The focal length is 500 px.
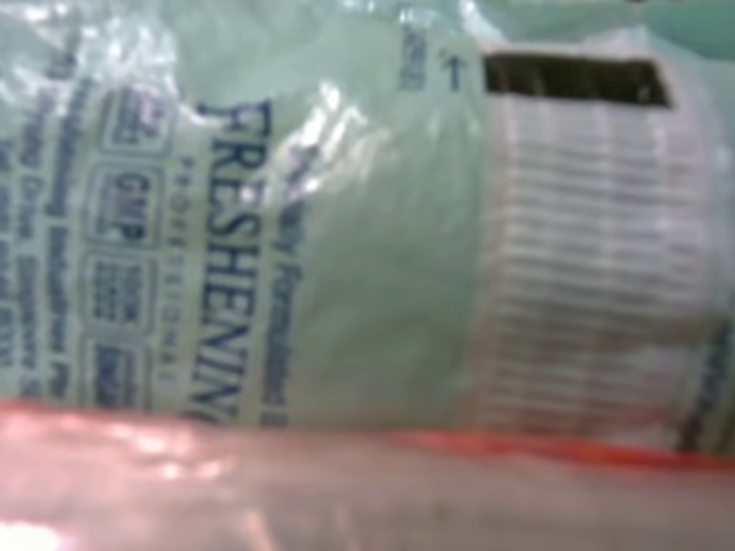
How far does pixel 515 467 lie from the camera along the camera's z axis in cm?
6.3

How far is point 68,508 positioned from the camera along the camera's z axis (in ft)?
0.177

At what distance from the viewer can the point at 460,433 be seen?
0.218ft

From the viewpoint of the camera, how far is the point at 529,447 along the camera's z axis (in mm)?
66
